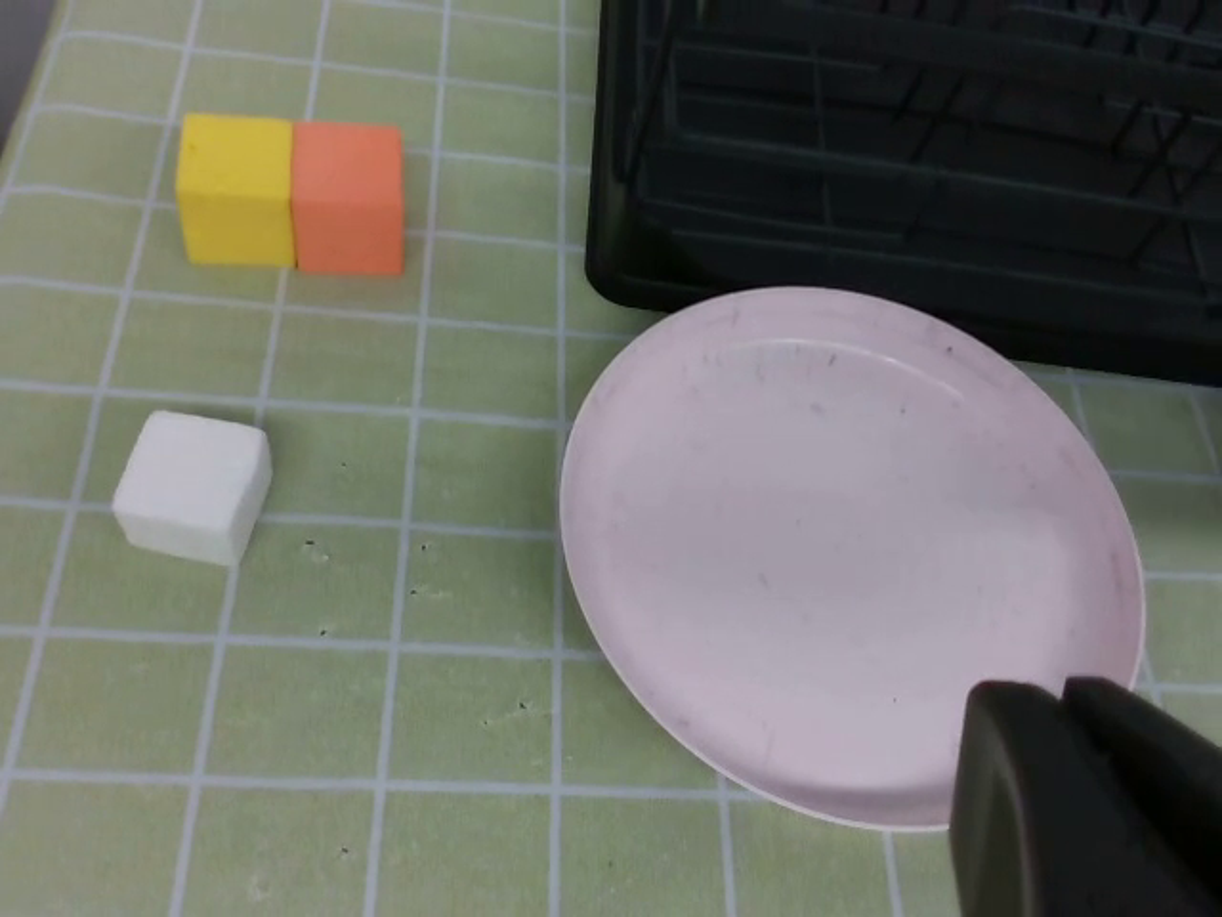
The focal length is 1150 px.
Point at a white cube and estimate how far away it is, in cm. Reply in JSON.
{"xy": [189, 490], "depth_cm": 33.3}
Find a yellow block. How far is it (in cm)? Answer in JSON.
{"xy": [235, 186], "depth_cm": 38.2}
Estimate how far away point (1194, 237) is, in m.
0.451
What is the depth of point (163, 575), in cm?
34.7
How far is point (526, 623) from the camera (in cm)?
35.6
